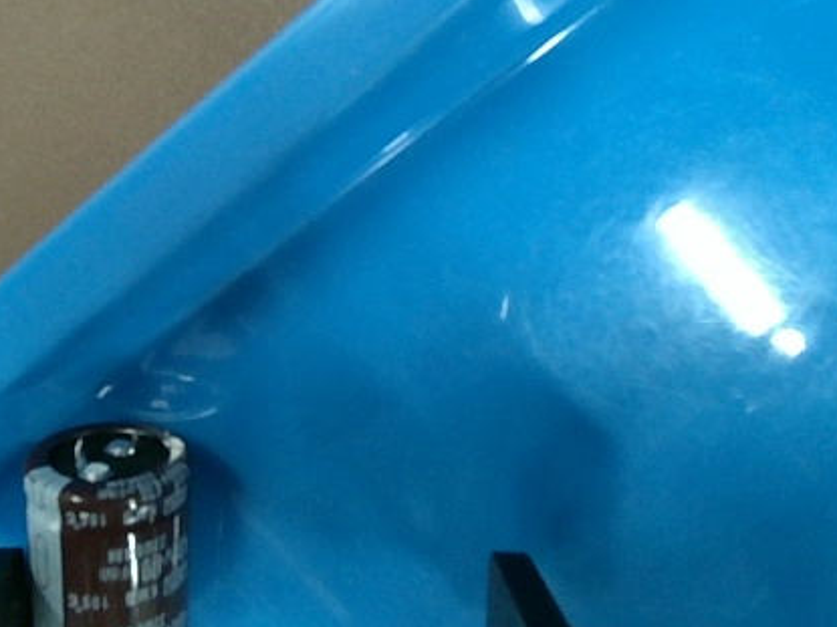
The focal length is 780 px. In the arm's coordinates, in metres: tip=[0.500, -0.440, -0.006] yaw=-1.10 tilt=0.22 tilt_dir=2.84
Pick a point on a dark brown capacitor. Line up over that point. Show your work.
Dark brown capacitor: pixel (115, 585)
Spot straight below the gripper: (257, 594)
Gap right in the picture ≈ -0.019 m
Gap up in the picture ≈ 0.018 m
Picture right, in the arm's axes = (cos(yaw), sin(yaw)) = (cos(-1.10), sin(-1.10)) = (0.454, -0.891)
Picture up, in the arm's axes = (-sin(yaw), cos(yaw)) = (0.891, 0.454)
Move = gap right × picture right + gap up × picture up = -0.019 × (0.454, -0.891) + 0.018 × (0.891, 0.454) = (0.007, 0.025) m
Target = tip + move = (0.500, -0.440) + (0.007, 0.025) = (0.507, -0.415) m
Distance to move = √(0.007² + 0.025²) = 0.026 m
Lined up before moving (within 0.02 m)? 0.026 ≥ 0.02, so no
